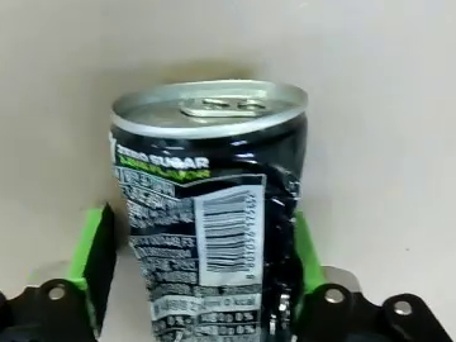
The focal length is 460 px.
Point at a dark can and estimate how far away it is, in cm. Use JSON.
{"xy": [207, 153], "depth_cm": 10.5}
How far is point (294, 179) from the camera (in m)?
0.11
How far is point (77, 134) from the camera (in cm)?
14.9
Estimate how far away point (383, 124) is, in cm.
14.7
